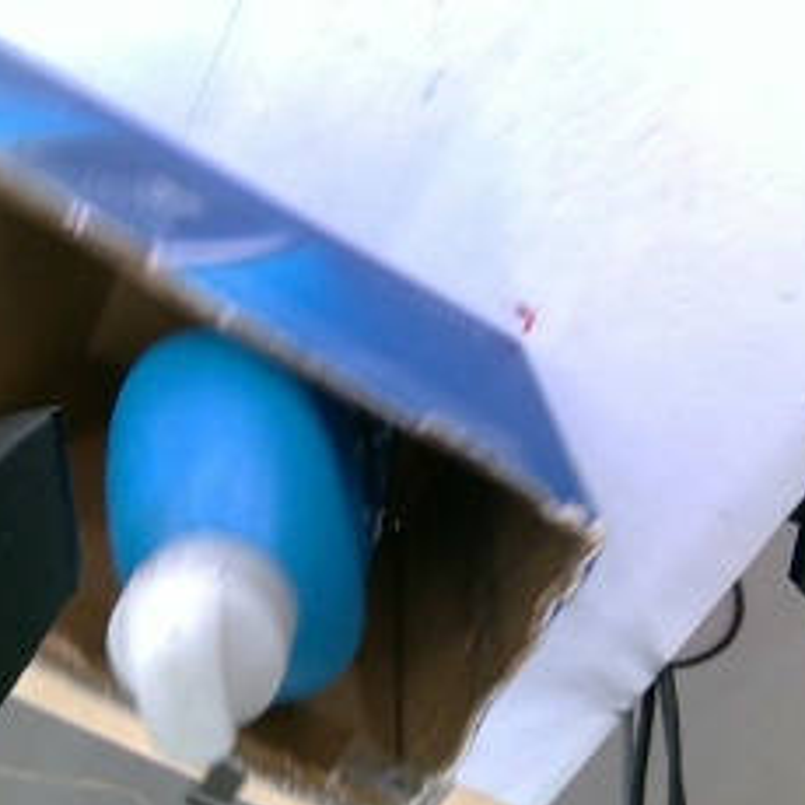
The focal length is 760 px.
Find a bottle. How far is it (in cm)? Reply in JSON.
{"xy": [239, 512], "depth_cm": 14.8}
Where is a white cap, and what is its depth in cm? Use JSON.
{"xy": [204, 614], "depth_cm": 12.8}
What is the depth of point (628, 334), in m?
0.304
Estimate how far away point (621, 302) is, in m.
0.300
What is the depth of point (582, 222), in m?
0.291
